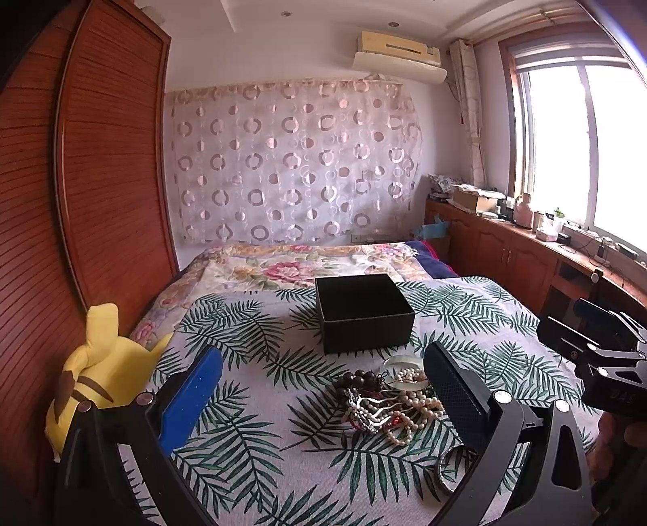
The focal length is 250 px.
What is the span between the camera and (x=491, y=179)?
173.3 cm

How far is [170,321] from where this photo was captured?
2.458ft

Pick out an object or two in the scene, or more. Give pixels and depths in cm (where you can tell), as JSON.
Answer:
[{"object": "yellow plush toy", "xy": [101, 372]}, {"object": "floral blanket", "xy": [299, 267], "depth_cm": 133.6}, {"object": "silver bangle", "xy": [449, 469]}, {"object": "palm-leaf cloth", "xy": [251, 453], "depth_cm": 19.7}, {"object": "wooden wardrobe", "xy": [81, 182]}, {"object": "open black box", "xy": [362, 312]}]

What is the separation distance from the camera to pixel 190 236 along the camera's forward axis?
2102 millimetres

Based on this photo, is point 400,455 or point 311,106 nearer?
point 400,455

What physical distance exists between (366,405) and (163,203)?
1.35m

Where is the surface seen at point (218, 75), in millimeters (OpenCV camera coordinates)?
(-927, -1776, 1533)

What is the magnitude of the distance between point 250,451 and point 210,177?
2.21 metres

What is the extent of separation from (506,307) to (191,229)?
2367 mm

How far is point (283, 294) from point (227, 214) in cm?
187.0

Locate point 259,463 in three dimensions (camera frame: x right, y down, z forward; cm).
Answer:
(-6.3, 18.5, 18.7)

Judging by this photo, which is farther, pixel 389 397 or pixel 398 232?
pixel 398 232

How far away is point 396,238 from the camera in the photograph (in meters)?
2.33

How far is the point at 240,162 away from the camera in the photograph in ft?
6.28

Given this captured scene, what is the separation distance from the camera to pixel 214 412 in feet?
0.79

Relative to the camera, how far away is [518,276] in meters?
1.20

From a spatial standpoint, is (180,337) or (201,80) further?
(201,80)

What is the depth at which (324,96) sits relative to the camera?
5.749 ft
